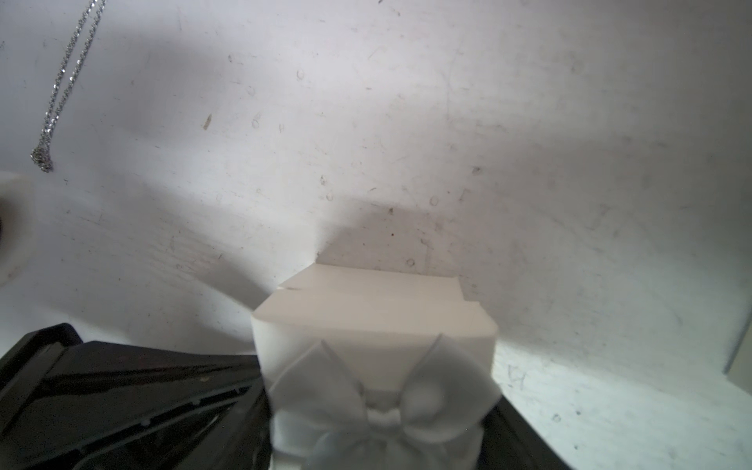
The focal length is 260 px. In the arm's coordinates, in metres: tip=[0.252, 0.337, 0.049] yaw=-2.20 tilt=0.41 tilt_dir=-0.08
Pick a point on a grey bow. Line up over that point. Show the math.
Grey bow: at (447, 396)
Spot straight below the gripper: (375, 382)
Offset right in the picture ≈ 0.023 m
Offset up in the picture ≈ 0.012 m, after correcting for the viewing angle (in raw pixels, the point is below the landing spot)
Picture right, in the arm's axes = (cos(yaw), sin(yaw)) = (cos(-2.20), sin(-2.20)) = (-0.589, -0.808)
Picture up, in the arm's axes = (-sin(yaw), cos(yaw)) = (0.808, -0.589)
Move = offset right × picture right + offset up × picture up = 0.023 × (-0.589, -0.808) + 0.012 × (0.808, -0.589) = (-0.004, -0.026) m
New position = tip + move = (0.252, 0.337) + (-0.004, -0.026) = (0.248, 0.311) m
Length of the move = √((-0.004)² + (-0.026)²) = 0.026 m
Lined up to begin with (within 0.02 m)? 0.026 ≥ 0.02, so no
